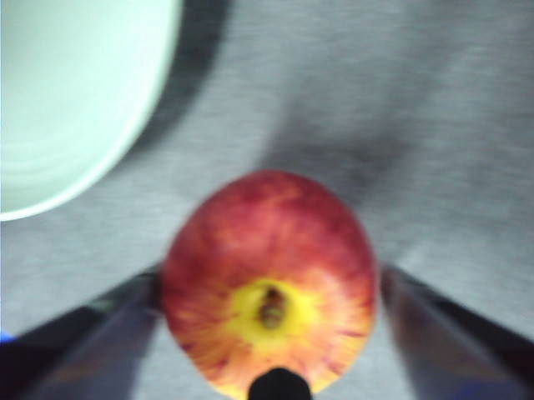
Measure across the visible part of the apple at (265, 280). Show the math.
Real size ≈ 6.3 cm
Edges: (205, 201), (339, 376)
Size in the image = √((339 - 205)² + (376 - 201)²) = 220 px
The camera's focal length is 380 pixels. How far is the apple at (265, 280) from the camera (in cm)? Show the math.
Depth = focal length · real size / size in the image = 380 · 6.3 / 220 = 10.9 cm
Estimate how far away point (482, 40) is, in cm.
13.9
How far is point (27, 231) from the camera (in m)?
0.19
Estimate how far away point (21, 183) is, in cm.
17.2
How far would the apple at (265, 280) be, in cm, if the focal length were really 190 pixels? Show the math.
Depth = focal length · real size / size in the image = 190 · 6.3 / 220 = 5.4 cm
